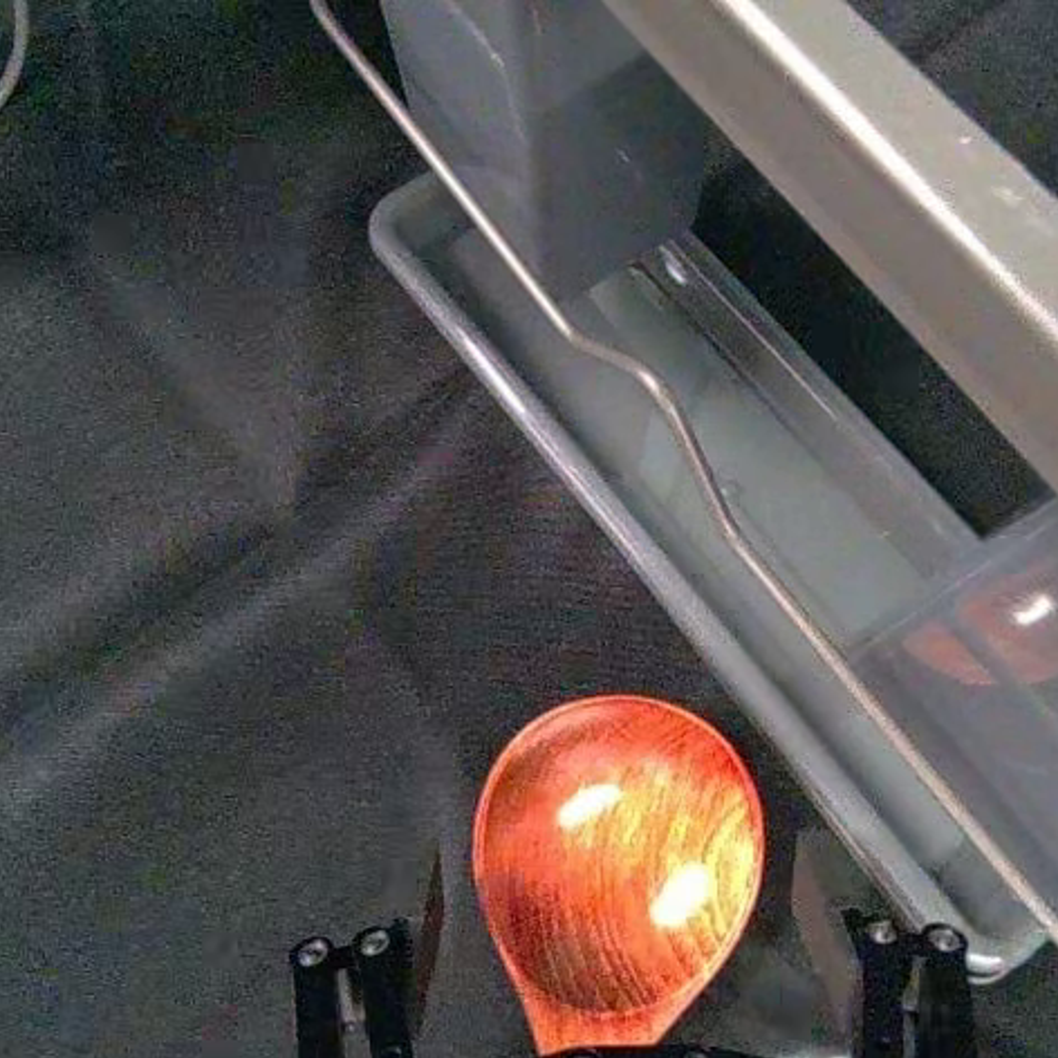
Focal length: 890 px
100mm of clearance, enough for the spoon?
Yes
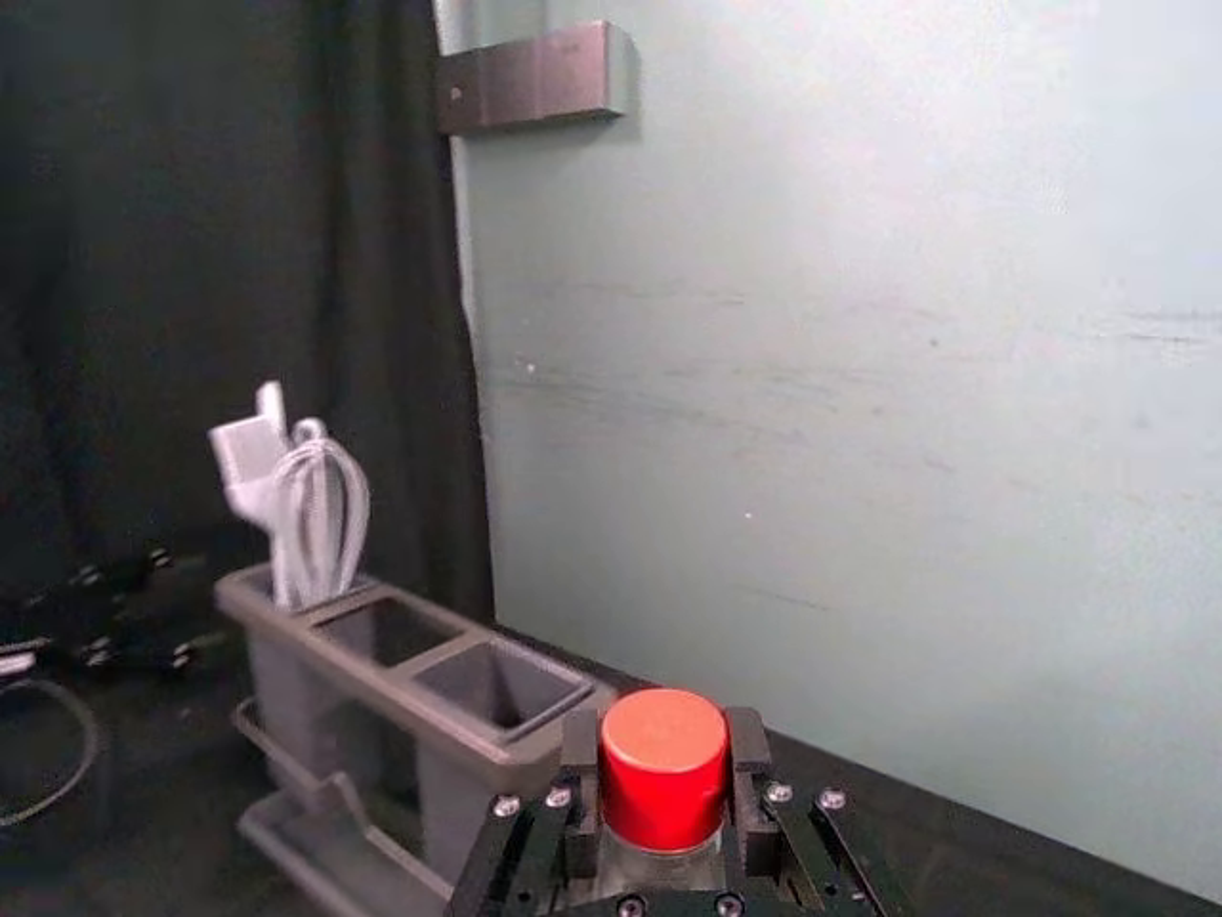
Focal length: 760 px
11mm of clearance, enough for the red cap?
No
